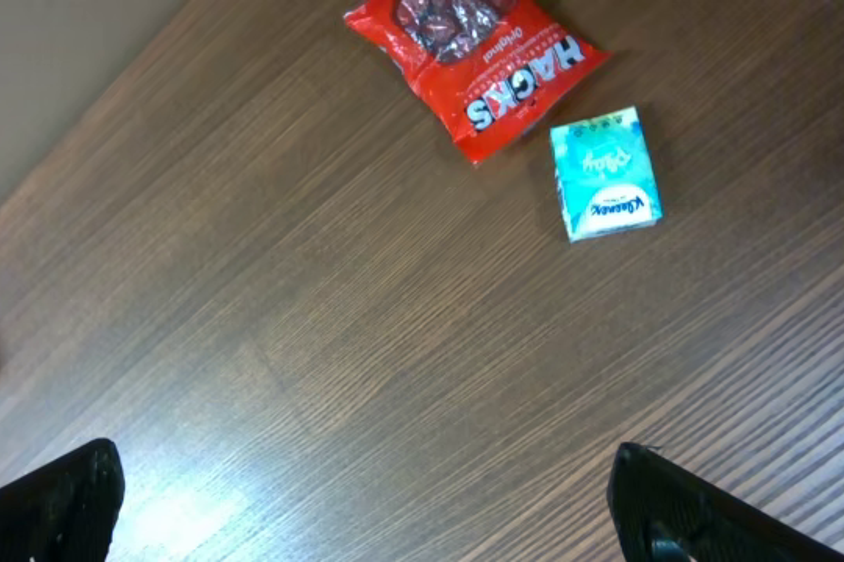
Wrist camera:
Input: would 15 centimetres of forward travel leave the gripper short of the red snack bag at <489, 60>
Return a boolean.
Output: true
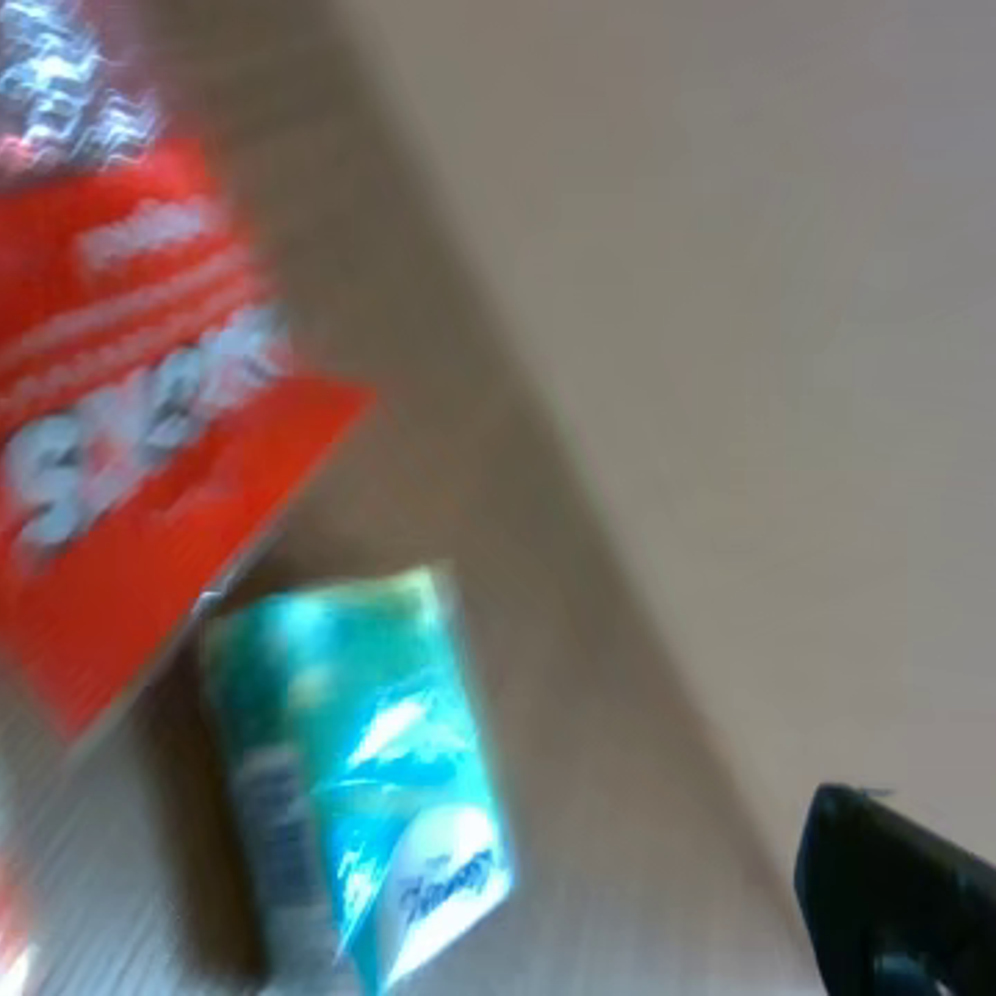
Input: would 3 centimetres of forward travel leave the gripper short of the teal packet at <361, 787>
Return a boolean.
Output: true
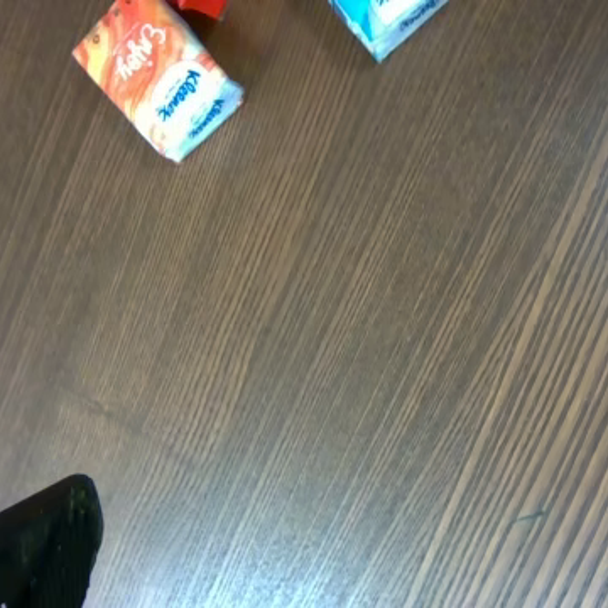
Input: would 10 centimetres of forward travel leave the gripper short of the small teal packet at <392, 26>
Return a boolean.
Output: true
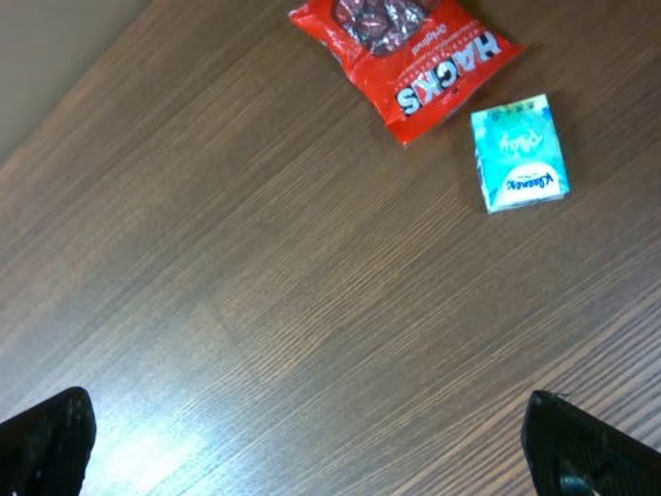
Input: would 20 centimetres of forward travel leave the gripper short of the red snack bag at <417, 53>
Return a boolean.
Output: true
